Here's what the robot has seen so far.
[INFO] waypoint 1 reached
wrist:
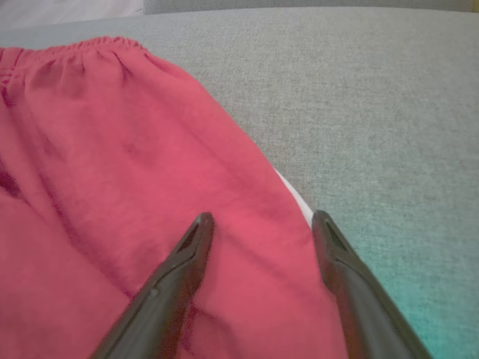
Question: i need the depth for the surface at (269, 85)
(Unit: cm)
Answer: 15.7 cm

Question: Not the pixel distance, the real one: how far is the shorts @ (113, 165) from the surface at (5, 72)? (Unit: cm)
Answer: 8.7 cm

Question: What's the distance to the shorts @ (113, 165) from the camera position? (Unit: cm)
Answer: 11.8 cm

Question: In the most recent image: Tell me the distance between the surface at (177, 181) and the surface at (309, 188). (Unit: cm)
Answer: 6.2 cm

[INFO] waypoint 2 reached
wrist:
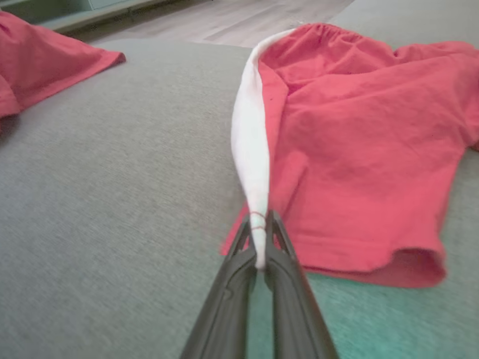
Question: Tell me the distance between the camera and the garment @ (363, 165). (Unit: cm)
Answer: 14.3 cm

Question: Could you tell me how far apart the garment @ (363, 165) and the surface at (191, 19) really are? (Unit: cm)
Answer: 244.2 cm

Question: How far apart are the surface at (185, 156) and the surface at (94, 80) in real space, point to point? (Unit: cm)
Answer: 21.6 cm

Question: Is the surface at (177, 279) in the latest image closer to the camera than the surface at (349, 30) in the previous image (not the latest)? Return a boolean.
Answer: true

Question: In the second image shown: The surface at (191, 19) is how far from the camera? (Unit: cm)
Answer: 215.1 cm

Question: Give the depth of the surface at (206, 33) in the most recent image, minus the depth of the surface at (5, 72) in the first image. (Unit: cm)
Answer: 169.4 cm

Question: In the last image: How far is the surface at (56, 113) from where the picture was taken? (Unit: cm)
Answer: 26.6 cm

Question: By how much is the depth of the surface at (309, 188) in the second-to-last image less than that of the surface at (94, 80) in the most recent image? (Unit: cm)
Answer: 20.5 cm

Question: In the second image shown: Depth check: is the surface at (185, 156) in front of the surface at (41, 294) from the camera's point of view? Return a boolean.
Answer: false

